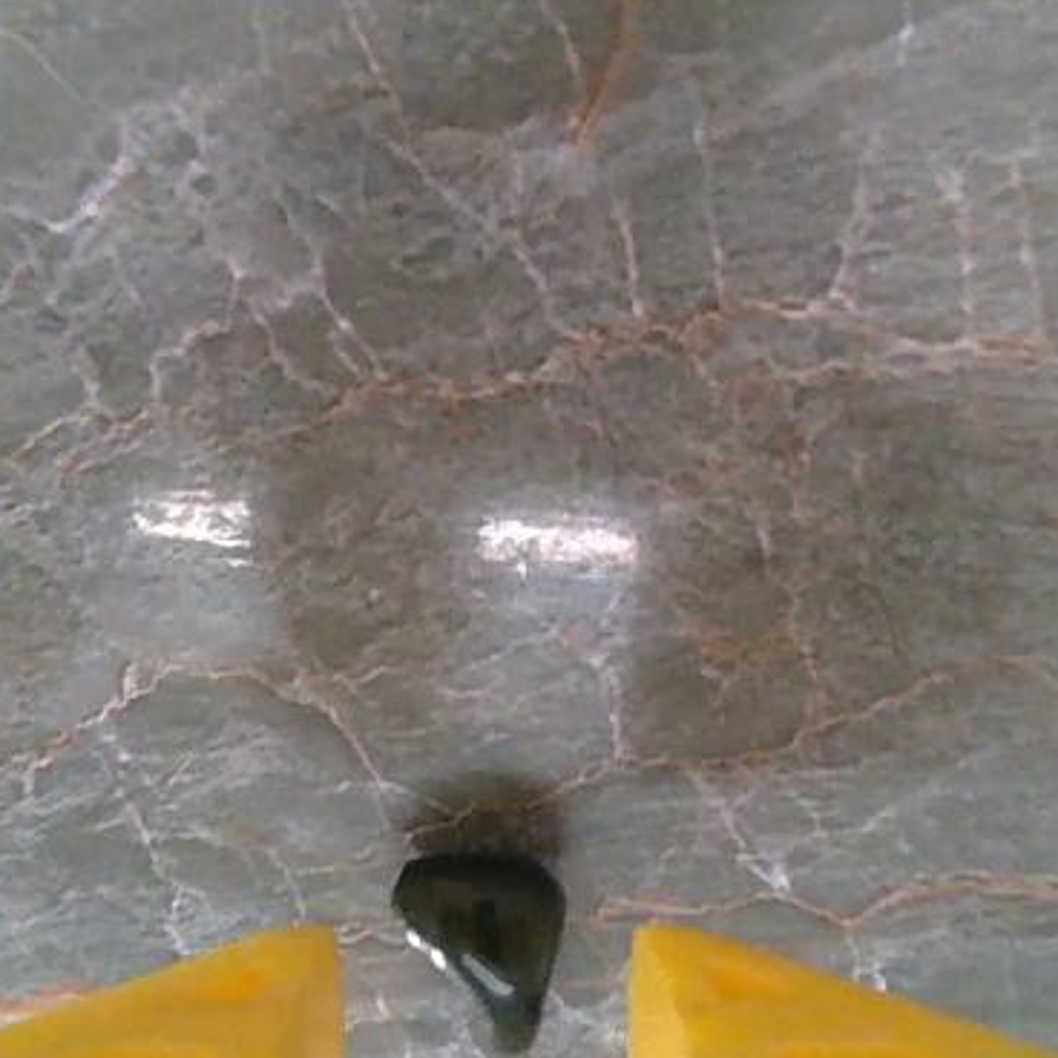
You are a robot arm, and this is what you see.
[request] Width of the black earbud greater than 3cm?
A: No
B: Yes
[reply] A
[request] Find the depth of the black earbud.
A: 10.5cm
B: 5.8cm
[reply] A
